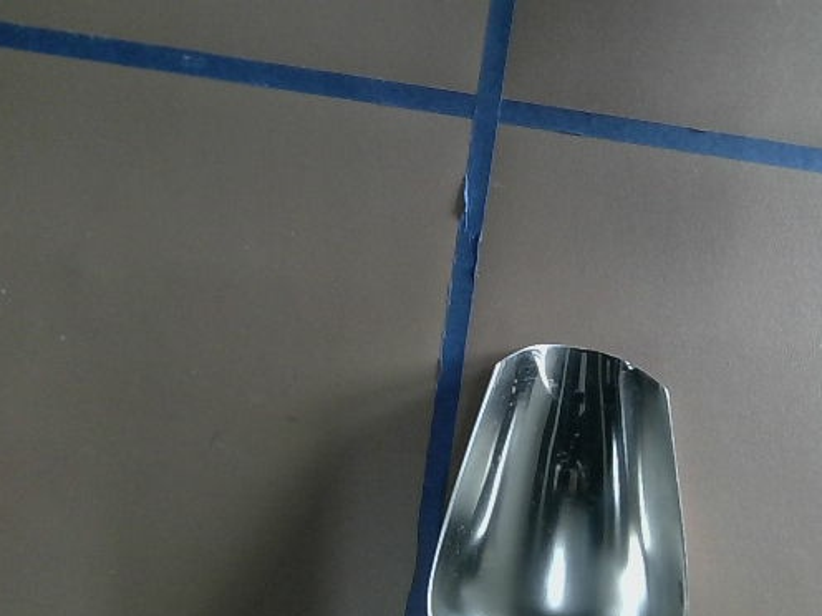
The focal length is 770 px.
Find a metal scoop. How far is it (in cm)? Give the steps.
Location: (560, 565)
Edge pixels: (431, 569), (685, 569)
Span in the image = 685 - 431 = 254 px
True span ~ 10.0 cm
Depth = focal length * true span / span in the image = 770 * 10.0 / 254 = 30.3 cm
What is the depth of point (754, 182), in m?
0.32
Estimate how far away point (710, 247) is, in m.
0.32
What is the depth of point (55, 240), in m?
0.31
